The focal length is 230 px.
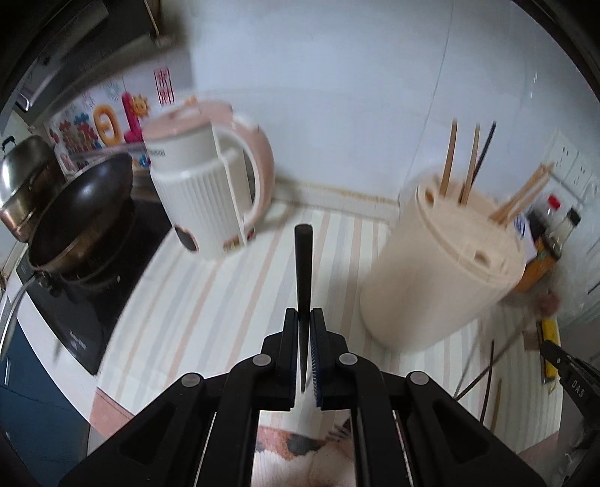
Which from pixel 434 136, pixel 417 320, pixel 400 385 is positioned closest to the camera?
pixel 400 385

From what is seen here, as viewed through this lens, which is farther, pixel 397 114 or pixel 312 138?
pixel 312 138

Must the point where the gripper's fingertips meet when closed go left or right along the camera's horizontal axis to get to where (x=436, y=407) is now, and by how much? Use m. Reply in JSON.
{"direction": "right", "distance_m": 0.042}

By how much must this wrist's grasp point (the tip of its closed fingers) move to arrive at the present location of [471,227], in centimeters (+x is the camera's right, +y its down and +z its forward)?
(16.3, -6.0, 4.4)

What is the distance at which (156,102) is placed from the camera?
0.327 m

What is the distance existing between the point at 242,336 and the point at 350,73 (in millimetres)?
416

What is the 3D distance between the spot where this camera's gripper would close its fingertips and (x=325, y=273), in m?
0.254

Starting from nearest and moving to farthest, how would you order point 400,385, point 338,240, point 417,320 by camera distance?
point 400,385, point 417,320, point 338,240

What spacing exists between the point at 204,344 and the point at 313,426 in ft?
0.632

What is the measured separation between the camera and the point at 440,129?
27.7cm

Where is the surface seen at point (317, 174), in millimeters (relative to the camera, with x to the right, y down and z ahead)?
(30, -152, 417)

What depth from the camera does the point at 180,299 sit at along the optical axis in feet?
1.116

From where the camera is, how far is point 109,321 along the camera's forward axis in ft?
0.961

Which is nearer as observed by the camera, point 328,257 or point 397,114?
point 397,114

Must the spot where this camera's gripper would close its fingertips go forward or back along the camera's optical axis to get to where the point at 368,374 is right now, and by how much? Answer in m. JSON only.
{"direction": "back", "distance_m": 0.064}

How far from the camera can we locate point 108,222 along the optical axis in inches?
10.82

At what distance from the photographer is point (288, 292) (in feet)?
1.180

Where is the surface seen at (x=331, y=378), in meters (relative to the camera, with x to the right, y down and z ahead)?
(0.011, 0.044, 0.072)

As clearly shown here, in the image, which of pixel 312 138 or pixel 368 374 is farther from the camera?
pixel 312 138

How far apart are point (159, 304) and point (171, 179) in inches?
8.29

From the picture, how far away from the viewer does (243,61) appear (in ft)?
0.845

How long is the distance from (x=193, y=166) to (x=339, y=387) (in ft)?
0.931

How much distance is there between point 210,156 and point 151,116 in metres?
0.293

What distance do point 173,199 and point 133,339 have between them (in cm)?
24.2

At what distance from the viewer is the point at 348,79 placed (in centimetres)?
25.9

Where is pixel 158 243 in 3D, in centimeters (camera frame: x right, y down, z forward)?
(-29.2, -2.2, 40.7)

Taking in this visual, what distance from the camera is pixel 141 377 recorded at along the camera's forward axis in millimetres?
252
